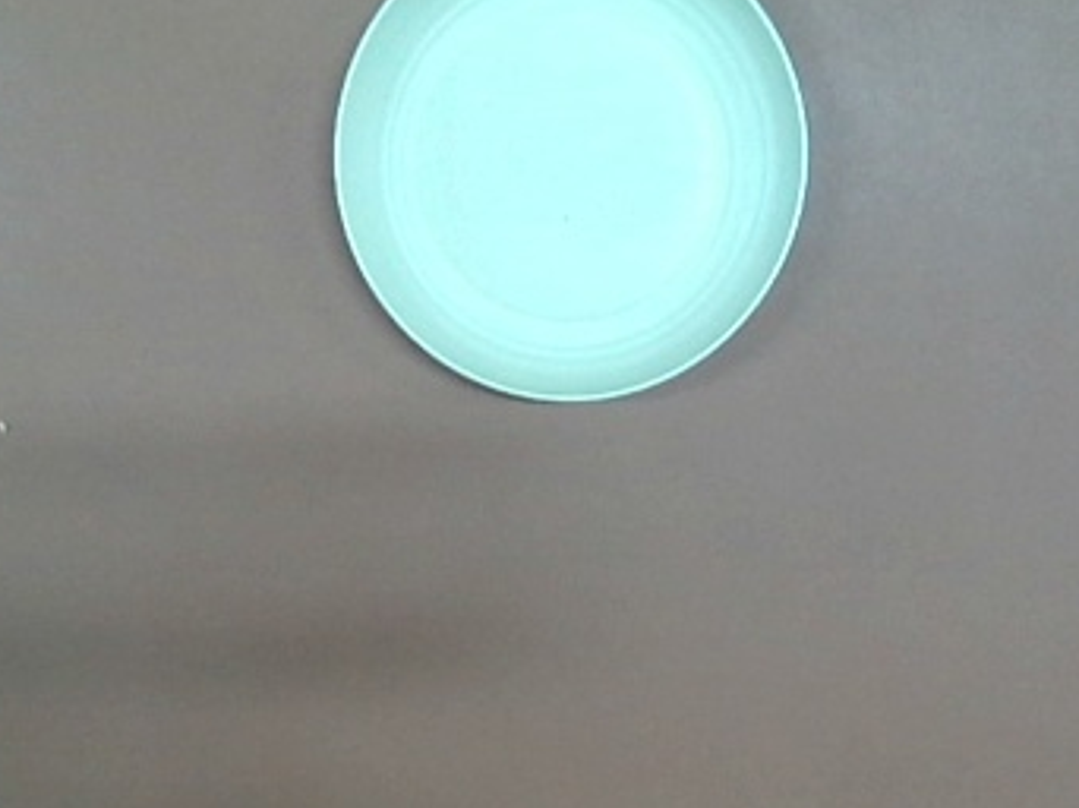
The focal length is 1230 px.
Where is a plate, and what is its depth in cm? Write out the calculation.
Location: (569, 124)
Opposite edges: (336, 154), (806, 154)
Apparent size = 806 - 336 = 470 px
Physical size ≈ 22.6 cm
Depth = focal length × physical size / apparent size = 1230 × 22.6 / 470 = 59.1 cm
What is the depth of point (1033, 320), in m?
0.612
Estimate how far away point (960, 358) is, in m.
0.617
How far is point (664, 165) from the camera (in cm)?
59.5
